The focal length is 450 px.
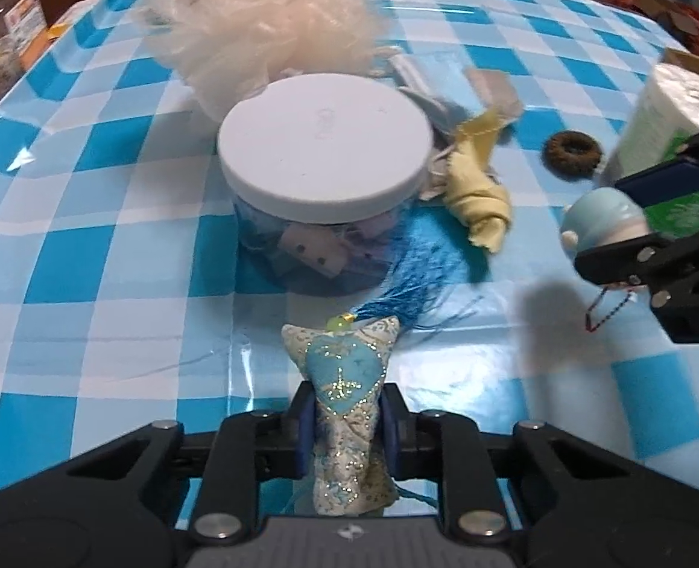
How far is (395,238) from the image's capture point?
8.67 inches

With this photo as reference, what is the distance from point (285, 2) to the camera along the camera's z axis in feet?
0.680

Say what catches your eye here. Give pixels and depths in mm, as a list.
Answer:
- blue tassel (410,279): 236 mm

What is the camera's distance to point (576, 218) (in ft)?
0.615

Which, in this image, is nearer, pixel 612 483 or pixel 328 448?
pixel 612 483

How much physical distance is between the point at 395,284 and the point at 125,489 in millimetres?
184

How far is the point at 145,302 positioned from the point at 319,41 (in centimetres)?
17.0

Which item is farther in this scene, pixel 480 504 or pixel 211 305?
pixel 211 305

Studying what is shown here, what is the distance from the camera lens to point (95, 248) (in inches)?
9.53

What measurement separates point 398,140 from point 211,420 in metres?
0.151

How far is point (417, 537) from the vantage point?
0.058 meters

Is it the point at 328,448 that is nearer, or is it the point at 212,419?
the point at 328,448

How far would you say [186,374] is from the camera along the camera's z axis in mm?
202

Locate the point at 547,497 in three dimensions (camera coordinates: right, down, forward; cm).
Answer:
(3.4, 3.7, 6.6)

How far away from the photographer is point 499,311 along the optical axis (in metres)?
0.228

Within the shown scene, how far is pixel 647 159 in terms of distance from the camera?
22.3 cm

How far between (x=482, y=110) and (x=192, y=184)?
18.8cm

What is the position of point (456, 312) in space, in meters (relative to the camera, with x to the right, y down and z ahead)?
(0.055, 0.015, 0.226)
